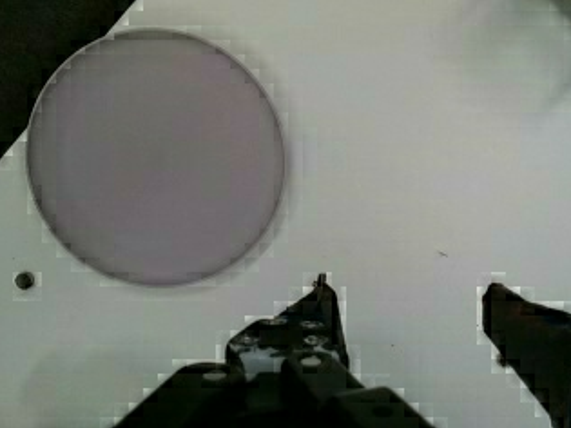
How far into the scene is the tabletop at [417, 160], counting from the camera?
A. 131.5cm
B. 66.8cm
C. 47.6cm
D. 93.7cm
C
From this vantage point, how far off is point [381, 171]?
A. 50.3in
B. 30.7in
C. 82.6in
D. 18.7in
D
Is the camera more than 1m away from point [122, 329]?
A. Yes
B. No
B
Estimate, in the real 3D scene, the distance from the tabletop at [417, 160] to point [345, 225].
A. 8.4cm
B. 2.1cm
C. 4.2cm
A
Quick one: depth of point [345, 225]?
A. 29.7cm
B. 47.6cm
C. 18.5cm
B
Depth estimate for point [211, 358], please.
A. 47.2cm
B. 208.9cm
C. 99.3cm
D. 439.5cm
A
